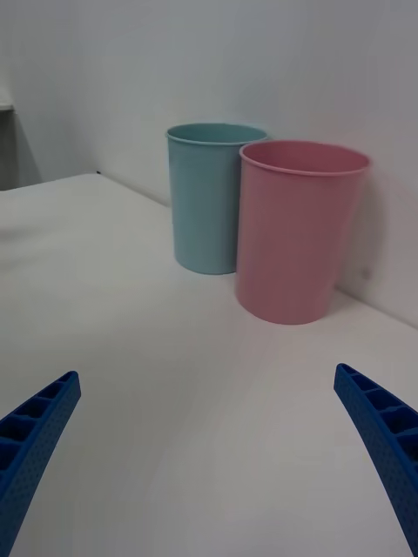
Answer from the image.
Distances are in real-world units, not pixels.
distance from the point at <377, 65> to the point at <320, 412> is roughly 41.7cm
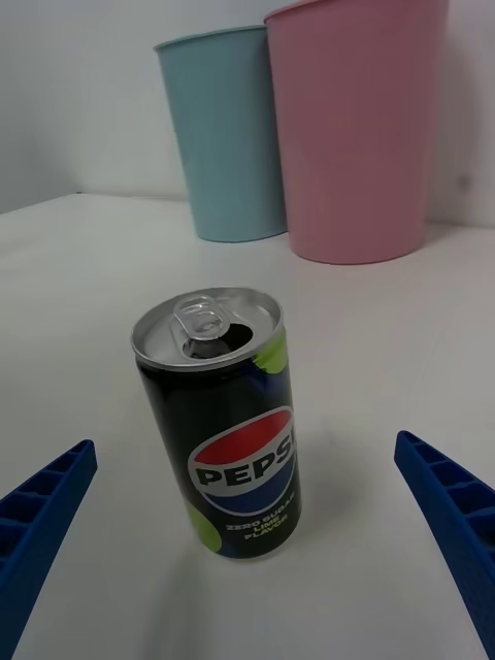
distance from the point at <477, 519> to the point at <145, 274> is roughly 42.2cm
